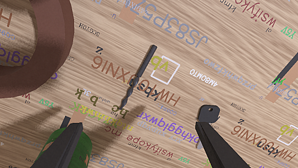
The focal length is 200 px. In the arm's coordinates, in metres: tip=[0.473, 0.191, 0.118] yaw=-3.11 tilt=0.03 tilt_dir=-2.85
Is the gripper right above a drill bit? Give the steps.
Drill bit: pixel (139, 74)
Where the gripper would land: (136, 84)
Gap right in the image ≈ 0.003 m
Gap up in the image ≈ 0.012 m
Image right, in the arm's axes = (cos(yaw), sin(yaw)) = (cos(-3.11), sin(-3.11)) = (-1.000, -0.032)
Image up, in the arm's axes = (-sin(yaw), cos(yaw)) = (0.032, -1.000)
Move = gap right · image right + gap up · image up = 0.003 · (-1.000, -0.032) + 0.012 · (0.032, -1.000) = (-0.003, -0.012) m
Target = tip + move = (0.473, 0.191) + (-0.003, -0.012) = (0.470, 0.179) m
Distance to move = √((-0.003)² + (-0.012)²) = 0.012 m
Lined up (within 0.02 m)? 0.012 < 0.02, so yes
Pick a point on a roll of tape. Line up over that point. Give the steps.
Roll of tape: pixel (42, 60)
Where the gripper would land: (136, 84)
Gap right in the image ≈ -0.066 m
Gap up in the image ≈ 0.031 m
Image right, in the arm's axes = (cos(yaw), sin(yaw)) = (cos(-3.11), sin(-3.11)) = (-1.000, -0.032)
Image up, in the arm's axes = (-sin(yaw), cos(yaw)) = (0.032, -1.000)
Move = gap right · image right + gap up · image up = -0.066 · (-1.000, -0.032) + 0.031 · (0.032, -1.000) = (0.067, -0.029) m
Target = tip + move = (0.473, 0.191) + (0.067, -0.029) = (0.540, 0.162) m
Distance to move = √(0.067² + (-0.029)²) = 0.073 m
Lined up already (within 0.02 m)? 0.073 ≥ 0.02, so no
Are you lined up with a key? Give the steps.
Key: pixel (208, 117)
Where the gripper would land: (136, 84)
Gap right in the image ≈ 0.068 m
Gap up in the image ≈ -0.033 m
Image right, in the arm's axes = (cos(yaw), sin(yaw)) = (cos(-3.11), sin(-3.11)) = (-1.000, -0.032)
Image up, in the arm's axes = (-sin(yaw), cos(yaw)) = (0.032, -1.000)
Move = gap right · image right + gap up · image up = 0.068 · (-1.000, -0.032) + (-0.033) · (0.032, -1.000) = (-0.069, 0.031) m
Target = tip + move = (0.473, 0.191) + (-0.069, 0.031) = (0.404, 0.222) m
Distance to move = √((-0.069)² + 0.031²) = 0.076 m
Lined up (within 0.02 m)? 0.076 ≥ 0.02, so no
